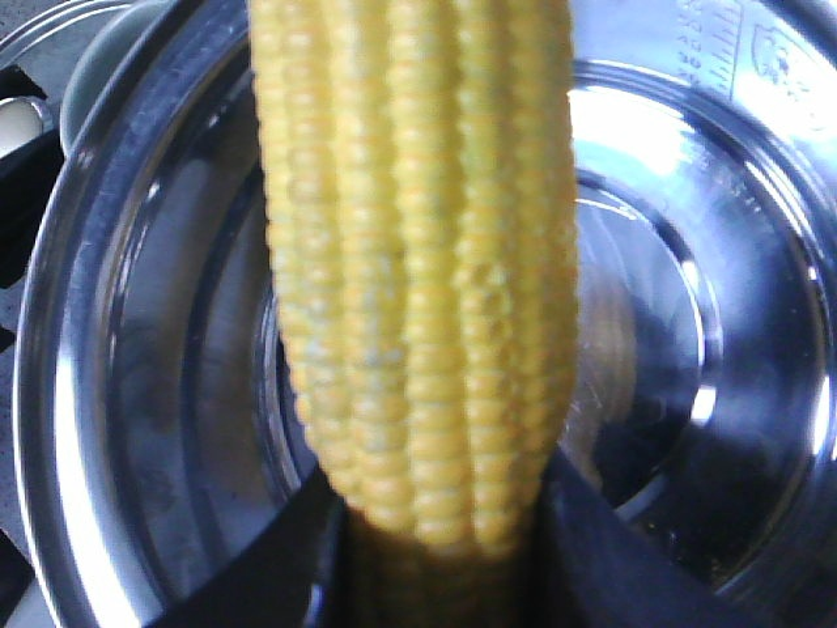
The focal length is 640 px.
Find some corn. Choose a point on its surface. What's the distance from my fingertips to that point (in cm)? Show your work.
Where the fingertips would meet: at (427, 474), depth ≈ 11.7 cm
Corn: at (419, 263), depth ≈ 7.4 cm
Ahead = object depth - fingertip depth = 7.4 - 11.7 = -4.3 cm
Right of the fingertips ≈ -0.1 cm
Down from the fingertips ≈ -3.6 cm
Total distance = √(ahead² + right² + down²) = √((-4.3)² + (-0.1)² + (-3.6)²) = 5.6 cm
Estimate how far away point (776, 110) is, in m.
0.163
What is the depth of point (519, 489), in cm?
8.6
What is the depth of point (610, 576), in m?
0.069
